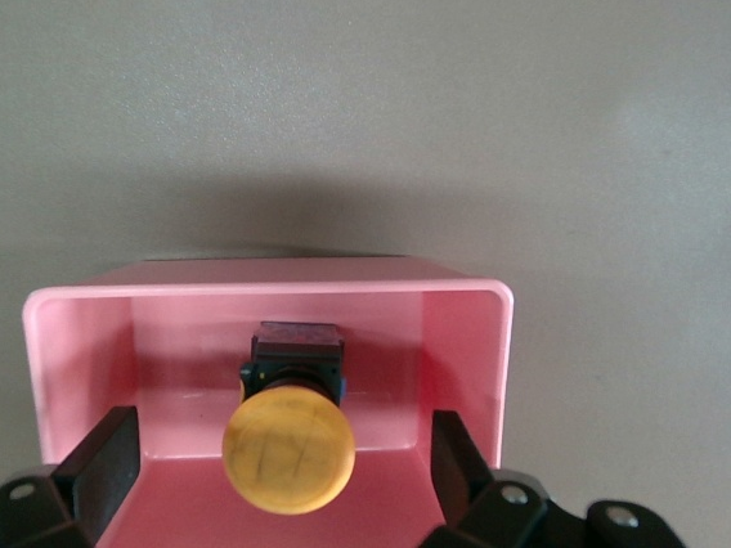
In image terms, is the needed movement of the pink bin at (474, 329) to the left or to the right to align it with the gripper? Left
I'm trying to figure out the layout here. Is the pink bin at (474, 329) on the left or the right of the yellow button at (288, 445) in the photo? Right
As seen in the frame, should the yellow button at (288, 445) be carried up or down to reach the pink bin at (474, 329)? Up
